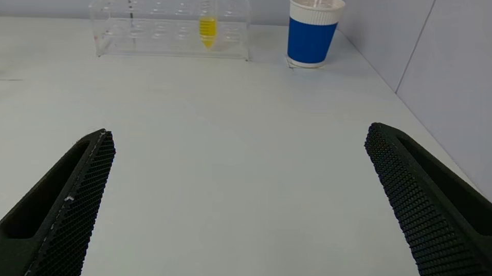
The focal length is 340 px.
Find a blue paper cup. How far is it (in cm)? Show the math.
Location: (313, 19)
Opposite edges: (310, 67), (317, 6)
Apparent size = sqrt((317 - 310)^2 + (67 - 6)^2) = 61 px
True size ≈ 8.8 cm
Distance from the camera = focal length * true size / apparent size = 340 * 8.8 / 61 = 49.0 cm
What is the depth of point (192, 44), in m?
0.512
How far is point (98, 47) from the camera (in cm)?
51.3
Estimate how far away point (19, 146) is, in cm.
33.6
